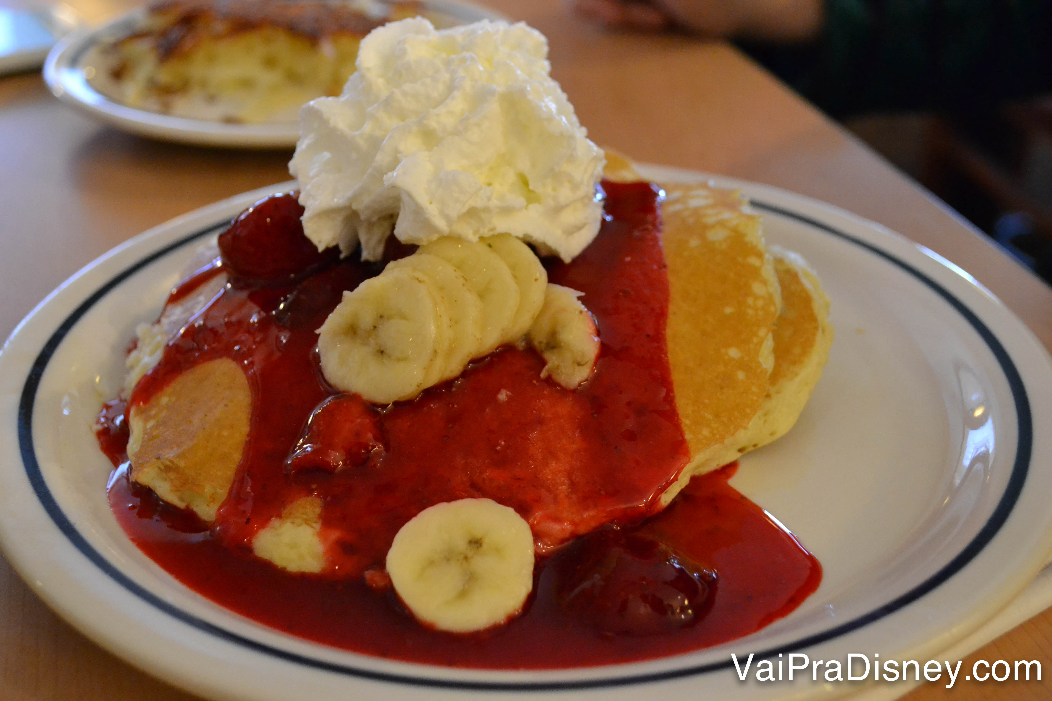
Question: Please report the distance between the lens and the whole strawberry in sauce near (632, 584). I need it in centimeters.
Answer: 25.2 cm

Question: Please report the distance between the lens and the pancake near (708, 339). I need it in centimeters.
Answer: 29.8 cm

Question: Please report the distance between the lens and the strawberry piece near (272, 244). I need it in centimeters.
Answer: 30.4 cm

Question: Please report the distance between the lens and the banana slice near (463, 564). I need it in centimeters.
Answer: 25.7 cm

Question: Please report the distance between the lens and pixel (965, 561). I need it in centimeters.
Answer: 24.5 cm

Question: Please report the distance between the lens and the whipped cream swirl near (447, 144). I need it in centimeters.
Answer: 28.8 cm

